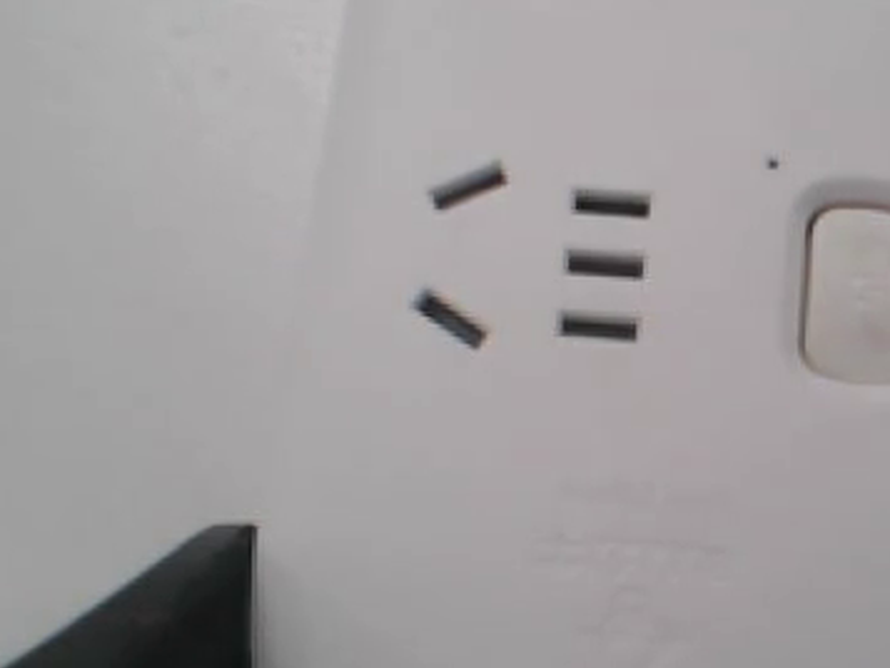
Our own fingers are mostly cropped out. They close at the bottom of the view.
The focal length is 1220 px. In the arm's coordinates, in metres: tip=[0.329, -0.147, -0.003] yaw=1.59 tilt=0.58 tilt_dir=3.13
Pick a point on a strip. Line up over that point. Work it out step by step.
Strip: pixel (656, 417)
Where the gripper would land: (643, 660)
Gap right in the image ≈ 0.000 m
Gap up in the image ≈ 0.022 m
Image right, in the arm's axes = (cos(yaw), sin(yaw)) = (cos(1.59), sin(1.59)) = (-0.019, 1.000)
Image up, in the arm's axes = (-sin(yaw), cos(yaw)) = (-1.000, -0.019)
Move = gap right × image right + gap up × image up = 0.000 × (-0.019, 1.000) + 0.022 × (-1.000, -0.019) = (-0.022, 0.000) m
Goal = tip + move = (0.329, -0.147) + (-0.022, 0.000) = (0.307, -0.147) m
Length of the move = √((-0.022)² + 0.000²) = 0.022 m
Already lined up (within 0.02 m)? 0.022 ≥ 0.02, so no
